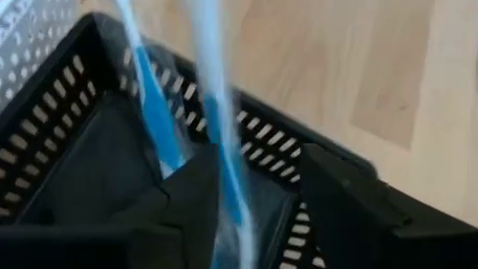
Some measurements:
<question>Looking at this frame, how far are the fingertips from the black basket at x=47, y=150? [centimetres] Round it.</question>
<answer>11 cm.</answer>
